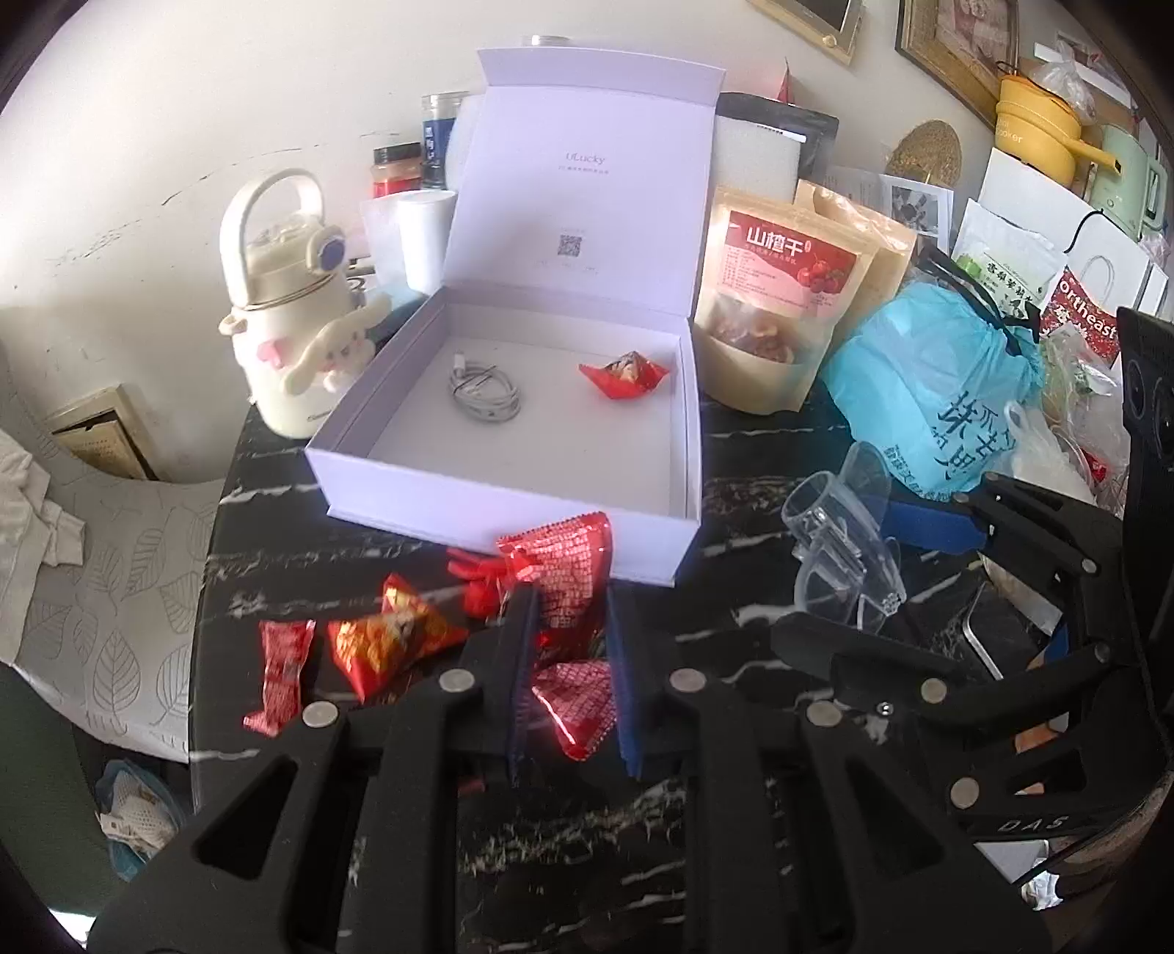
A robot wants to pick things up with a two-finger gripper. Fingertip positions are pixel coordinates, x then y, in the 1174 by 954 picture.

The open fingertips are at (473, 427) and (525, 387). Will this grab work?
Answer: Yes

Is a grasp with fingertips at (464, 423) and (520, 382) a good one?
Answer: Yes

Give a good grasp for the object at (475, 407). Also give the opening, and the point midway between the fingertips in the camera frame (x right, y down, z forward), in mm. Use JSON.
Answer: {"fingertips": [[440, 398], [528, 396]], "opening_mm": 70, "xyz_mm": [-69, -59, 349]}

